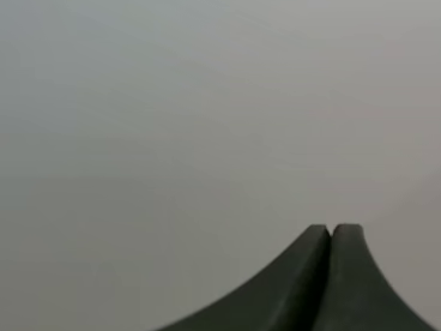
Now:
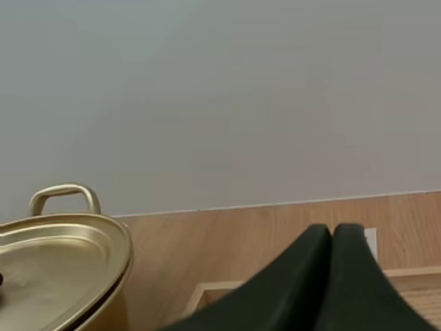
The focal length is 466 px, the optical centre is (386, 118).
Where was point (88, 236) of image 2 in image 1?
out of view
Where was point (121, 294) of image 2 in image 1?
out of view
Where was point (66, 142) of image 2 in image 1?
out of view
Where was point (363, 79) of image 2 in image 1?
out of view
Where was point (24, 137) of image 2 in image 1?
out of view
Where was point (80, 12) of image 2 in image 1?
out of view
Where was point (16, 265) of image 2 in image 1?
out of view
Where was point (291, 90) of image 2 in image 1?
out of view
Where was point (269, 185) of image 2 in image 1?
out of view
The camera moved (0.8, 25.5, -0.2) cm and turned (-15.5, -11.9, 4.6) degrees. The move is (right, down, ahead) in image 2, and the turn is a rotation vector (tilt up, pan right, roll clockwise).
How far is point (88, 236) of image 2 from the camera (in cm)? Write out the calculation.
Same point in image 1: out of view, so can't triangulate
Depth ≈ 33.1 cm
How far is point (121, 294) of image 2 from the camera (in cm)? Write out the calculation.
Same point in image 1: out of view, so can't triangulate
Depth ≈ 31.0 cm
